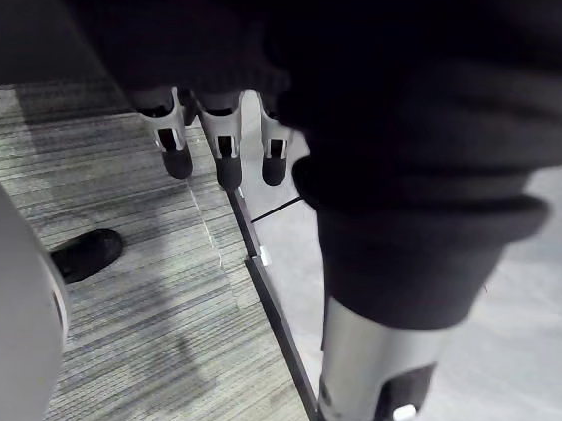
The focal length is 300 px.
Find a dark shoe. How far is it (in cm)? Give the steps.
Location: (82, 257)
Edge pixels: (80, 235), (98, 271)
Apparent span = √((98 − 80)² + (271 − 235)²) = 40 px
Physical span ≈ 7.1 cm
Depth = focal length × physical span ÷ apparent span = 300 × 7.1 ÷ 40 = 53.2 cm
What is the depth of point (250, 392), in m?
0.635
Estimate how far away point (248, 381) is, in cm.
63.6
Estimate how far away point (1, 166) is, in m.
0.494
